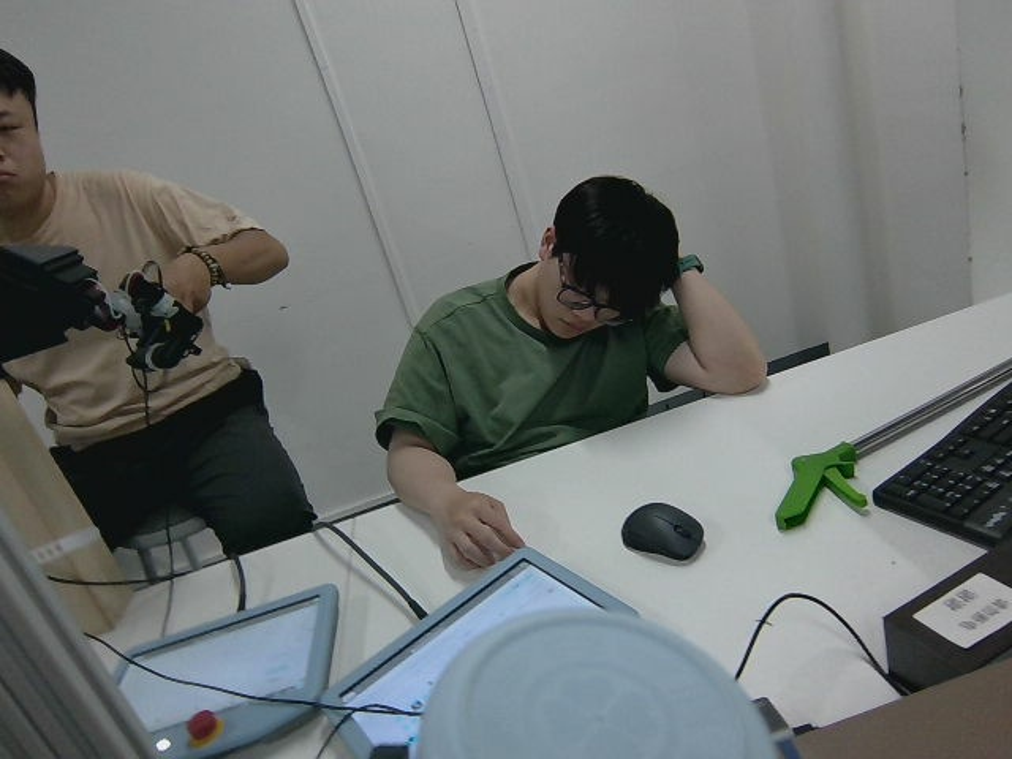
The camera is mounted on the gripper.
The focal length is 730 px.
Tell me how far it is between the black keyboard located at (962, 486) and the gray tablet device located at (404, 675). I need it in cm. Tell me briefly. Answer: ~64 centimeters
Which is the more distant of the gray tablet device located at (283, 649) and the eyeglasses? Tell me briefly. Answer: The eyeglasses, by depth.
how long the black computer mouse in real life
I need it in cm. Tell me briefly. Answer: Roughly 10 centimeters.
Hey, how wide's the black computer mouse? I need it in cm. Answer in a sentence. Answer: I'd estimate 6 centimeters.
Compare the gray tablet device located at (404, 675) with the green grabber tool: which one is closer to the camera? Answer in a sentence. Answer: That's the gray tablet device.
